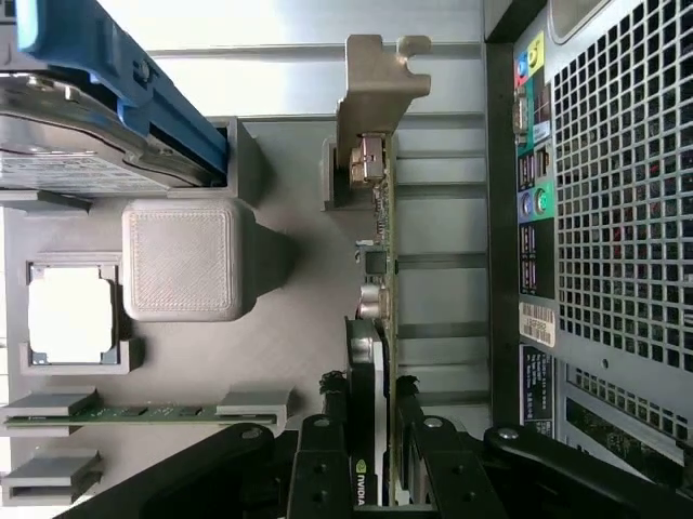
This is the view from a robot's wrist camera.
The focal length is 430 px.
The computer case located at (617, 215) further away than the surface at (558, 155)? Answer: No.
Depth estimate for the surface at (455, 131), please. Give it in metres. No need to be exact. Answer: Looks like 0.24 metres.
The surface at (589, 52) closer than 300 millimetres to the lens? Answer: Yes.
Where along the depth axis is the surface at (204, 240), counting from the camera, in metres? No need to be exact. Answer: It's 0.10 metres away.
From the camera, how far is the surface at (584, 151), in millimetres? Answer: It's 167 millimetres away.
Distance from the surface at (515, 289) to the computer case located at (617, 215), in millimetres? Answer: About 83 millimetres, straight-line.
